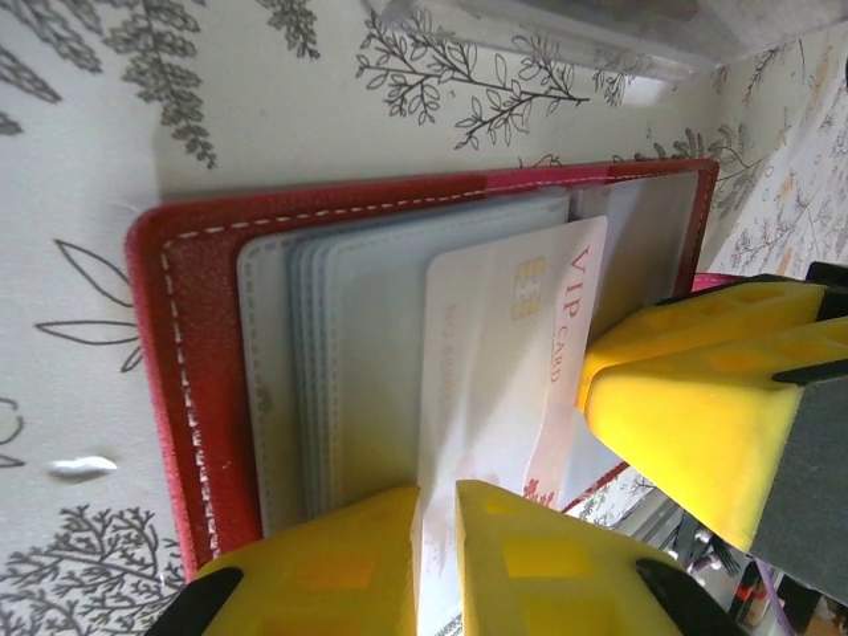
| finger alignment to the VIP card at pixel (504, 345) | Right 13 millimeters; up 24 millimeters |
| the open card holder at pixel (200, 345) left or right of hand | Left |
| camera-to-VIP card at pixel (504, 345) distance | 99 millimeters |
